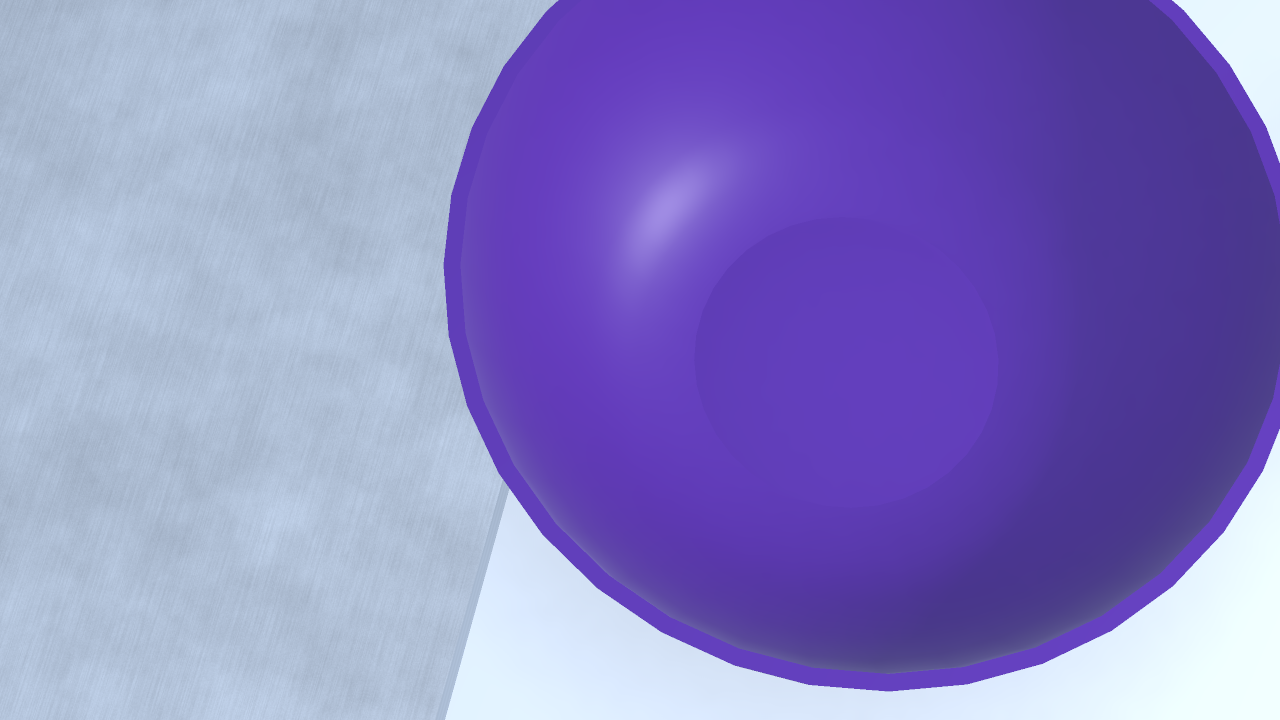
From the camera's point of view, is the bowl at pixel x=871, y=319 or the spot at x=21, y=657 farther away?
a. the spot at x=21, y=657
b. the bowl at pixel x=871, y=319
a
What's the camera's distance to the spot at x=521, y=149?
a. 46.4 centimetres
b. 21.6 centimetres
a
How far do you reckon the spot at x=978, y=163 is from the spot at x=1105, y=18?
a. 1.4 centimetres
b. 4.4 centimetres
c. 3.0 centimetres
d. 2.1 centimetres
b
What depth does the camera see the spot at x=978, y=163 at?
a. 94.9 centimetres
b. 50.0 centimetres
c. 13.9 centimetres
d. 26.4 centimetres
b
the depth at the spot at x=976, y=357?
a. 217.2 centimetres
b. 49.6 centimetres
c. 103.8 centimetres
d. 454.4 centimetres
b
How far off is the spot at x=469, y=667 from whoever took this picture?
a. 48.1 centimetres
b. 26.8 centimetres
a
